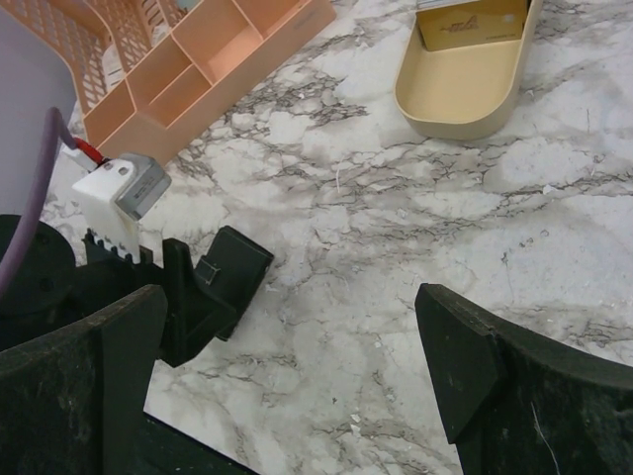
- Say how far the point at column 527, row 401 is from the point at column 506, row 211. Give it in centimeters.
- 31.5cm.
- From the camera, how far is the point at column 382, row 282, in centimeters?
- 39.9cm.
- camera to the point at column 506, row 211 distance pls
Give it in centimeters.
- 36.3cm.
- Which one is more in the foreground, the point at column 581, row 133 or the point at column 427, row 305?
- The point at column 427, row 305.
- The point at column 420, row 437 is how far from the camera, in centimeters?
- 35.2cm.
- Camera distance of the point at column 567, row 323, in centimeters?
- 32.4cm.
